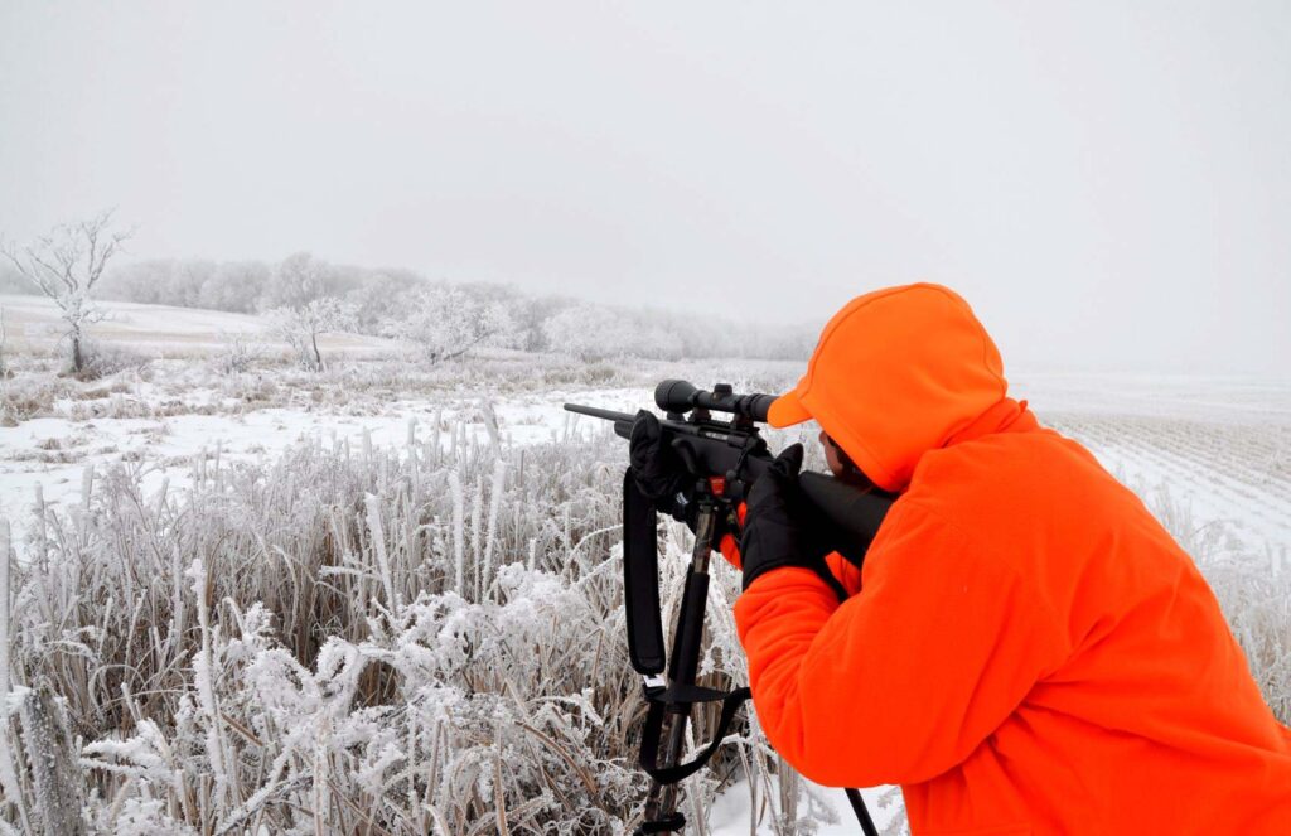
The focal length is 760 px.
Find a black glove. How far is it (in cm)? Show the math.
Position in the image: (783, 525)
Edges: (772, 462), (789, 565)
Span in the image = √((789 - 772)² + (565 - 462)²) = 104 px
Real span ≈ 12.6 cm
Distance = focal length × real span / span in the image = 760 × 12.6 / 104 = 92.1 cm
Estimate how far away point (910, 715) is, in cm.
71.7
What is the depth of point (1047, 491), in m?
0.717
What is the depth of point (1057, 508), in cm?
70.9
